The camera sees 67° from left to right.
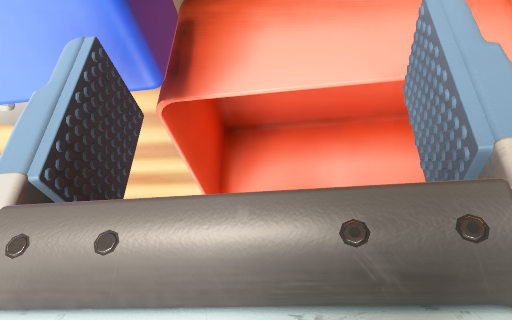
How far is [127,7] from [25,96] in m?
0.067

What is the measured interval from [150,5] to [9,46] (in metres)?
0.053

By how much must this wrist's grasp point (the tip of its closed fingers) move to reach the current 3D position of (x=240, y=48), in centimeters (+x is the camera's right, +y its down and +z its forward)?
(-0.9, -2.6, 7.0)

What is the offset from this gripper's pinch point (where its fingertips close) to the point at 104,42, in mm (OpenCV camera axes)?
(-55, -10, 10)

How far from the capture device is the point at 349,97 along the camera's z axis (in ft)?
0.982

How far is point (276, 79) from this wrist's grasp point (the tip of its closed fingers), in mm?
55

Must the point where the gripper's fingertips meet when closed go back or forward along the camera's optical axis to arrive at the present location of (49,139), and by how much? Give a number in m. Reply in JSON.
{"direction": "back", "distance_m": 0.031}

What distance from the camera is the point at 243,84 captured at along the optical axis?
7.20 inches

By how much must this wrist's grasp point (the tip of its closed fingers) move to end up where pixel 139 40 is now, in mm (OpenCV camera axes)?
(-43, -12, 12)

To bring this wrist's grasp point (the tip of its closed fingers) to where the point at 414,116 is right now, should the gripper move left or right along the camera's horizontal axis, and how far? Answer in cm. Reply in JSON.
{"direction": "right", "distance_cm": 4.8}

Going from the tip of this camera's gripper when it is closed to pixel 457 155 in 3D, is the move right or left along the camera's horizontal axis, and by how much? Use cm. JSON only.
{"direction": "right", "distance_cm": 4.4}

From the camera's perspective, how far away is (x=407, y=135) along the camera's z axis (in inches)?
11.90

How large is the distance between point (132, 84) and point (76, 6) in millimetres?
36

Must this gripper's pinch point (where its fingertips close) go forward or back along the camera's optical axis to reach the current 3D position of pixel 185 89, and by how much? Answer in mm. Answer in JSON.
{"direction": "forward", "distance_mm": 60}

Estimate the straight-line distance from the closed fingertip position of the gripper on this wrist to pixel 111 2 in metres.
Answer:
0.051

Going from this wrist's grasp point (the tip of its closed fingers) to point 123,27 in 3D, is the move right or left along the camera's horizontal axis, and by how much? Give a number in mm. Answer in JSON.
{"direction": "left", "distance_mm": 46}

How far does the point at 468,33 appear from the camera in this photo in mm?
93

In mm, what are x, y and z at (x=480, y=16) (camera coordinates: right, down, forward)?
(105, -67, 182)

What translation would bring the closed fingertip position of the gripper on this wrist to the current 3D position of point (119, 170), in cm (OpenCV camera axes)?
(-4.6, 3.5, 0.0)

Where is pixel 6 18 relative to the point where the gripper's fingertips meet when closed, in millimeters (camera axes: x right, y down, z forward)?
(-85, -16, 3)
